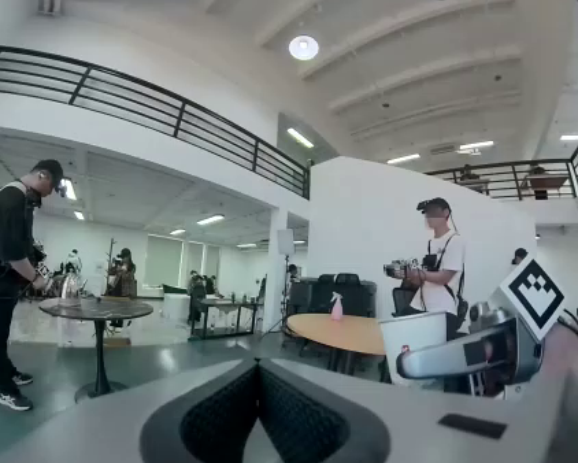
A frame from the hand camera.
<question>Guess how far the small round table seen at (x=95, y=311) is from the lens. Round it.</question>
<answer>approximately 47 centimetres</answer>
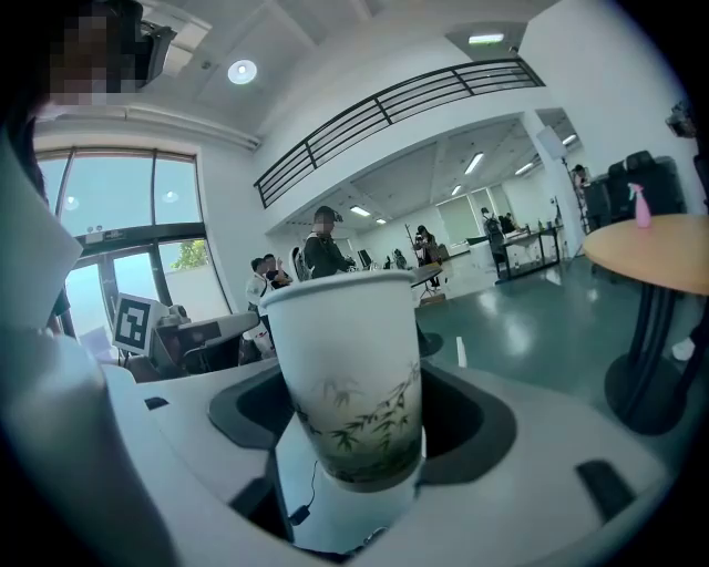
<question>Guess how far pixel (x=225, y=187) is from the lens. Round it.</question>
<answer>approximately 150 centimetres</answer>
